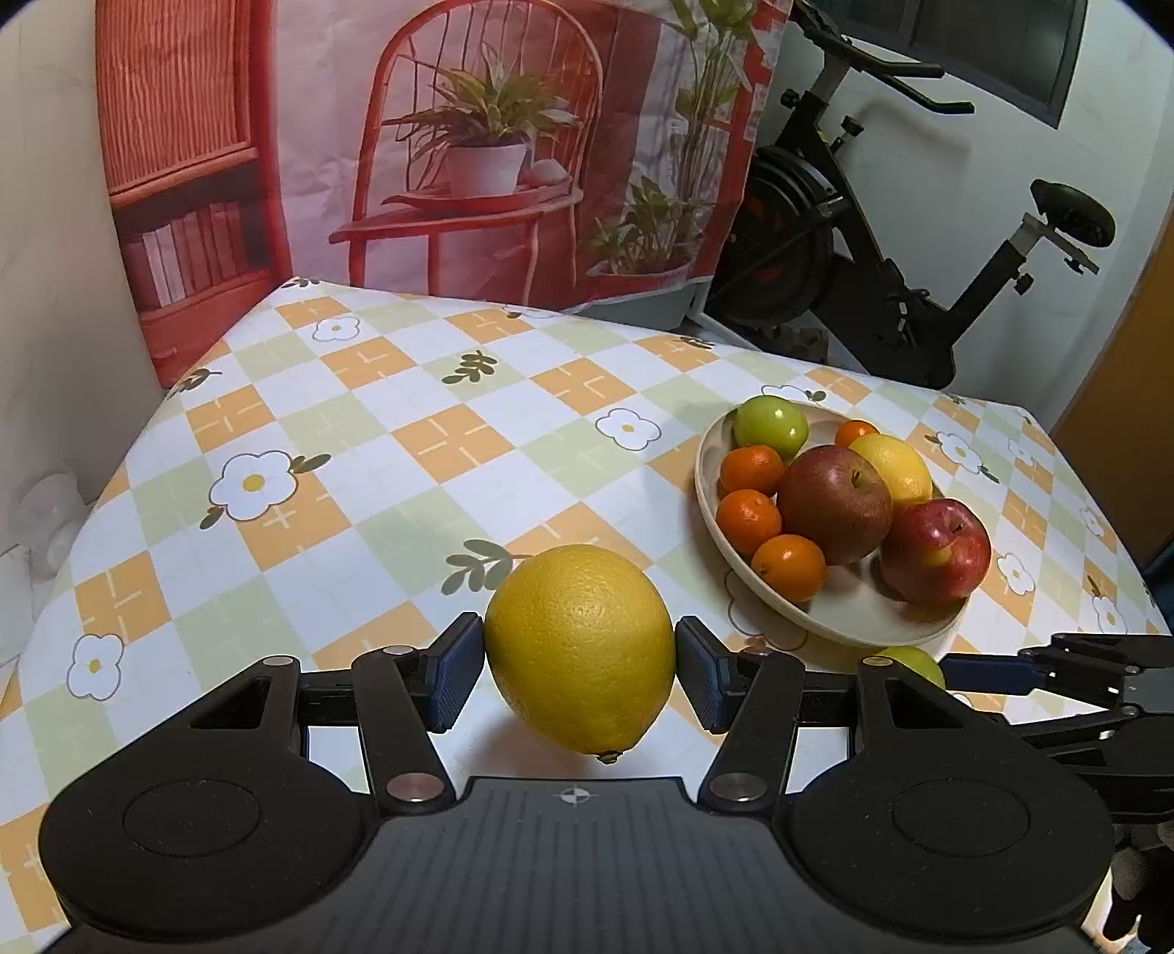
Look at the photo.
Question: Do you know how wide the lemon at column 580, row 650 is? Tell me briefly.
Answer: 5.4 centimetres or so.

